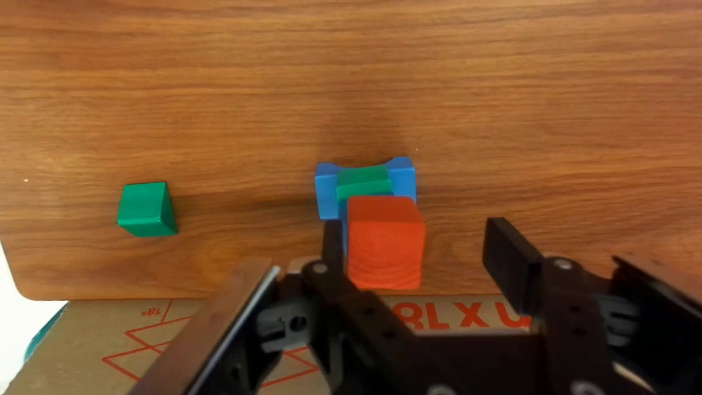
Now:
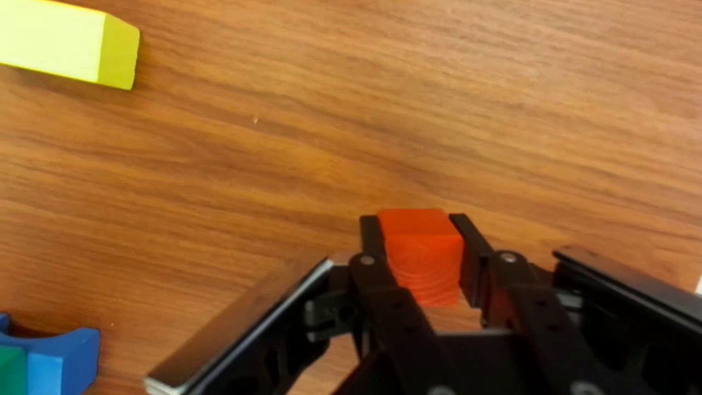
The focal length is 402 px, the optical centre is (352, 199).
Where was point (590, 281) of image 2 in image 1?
on the gripper
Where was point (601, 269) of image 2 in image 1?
on the gripper
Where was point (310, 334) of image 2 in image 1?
on the gripper
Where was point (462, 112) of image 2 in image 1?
out of view
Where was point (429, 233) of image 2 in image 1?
moved
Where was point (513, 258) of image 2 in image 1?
on the gripper
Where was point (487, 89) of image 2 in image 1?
out of view
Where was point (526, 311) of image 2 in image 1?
on the gripper
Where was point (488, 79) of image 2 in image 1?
out of view
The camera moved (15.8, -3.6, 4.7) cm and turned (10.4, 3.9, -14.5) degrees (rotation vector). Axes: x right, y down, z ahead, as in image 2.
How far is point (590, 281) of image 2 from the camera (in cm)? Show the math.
Same point in image 1: it moves with the camera, so can't triangulate
Estimated depth: about 11.4 cm
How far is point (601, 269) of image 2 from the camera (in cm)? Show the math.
Same point in image 1: it moves with the camera, so can't triangulate
Estimated depth: about 11.9 cm
